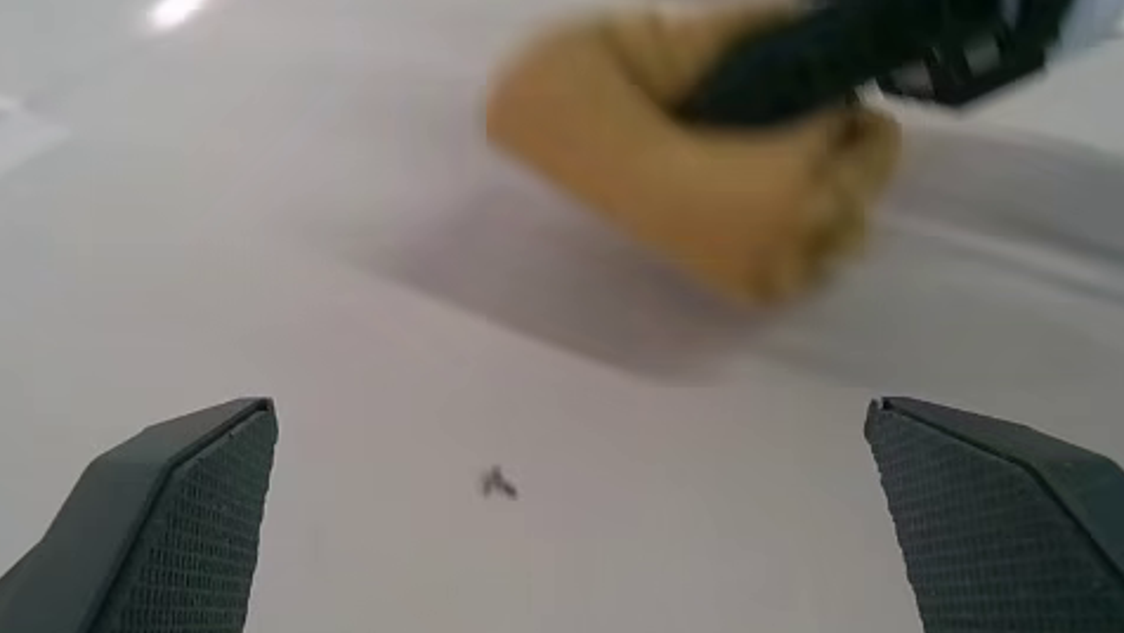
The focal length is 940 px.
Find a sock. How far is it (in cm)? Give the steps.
Location: (674, 138)
Endpoints: (557, 22), (862, 227)
Span in the image = sqrt((862 - 557)^2 + (227 - 22)^2) = 367 px
Physical span: about 9.3 cm
Depth = focal length * physical span / span in the image = 940 * 9.3 / 367 = 23.8 cm
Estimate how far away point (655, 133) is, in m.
0.222
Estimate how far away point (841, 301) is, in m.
0.245
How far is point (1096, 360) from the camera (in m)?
0.230
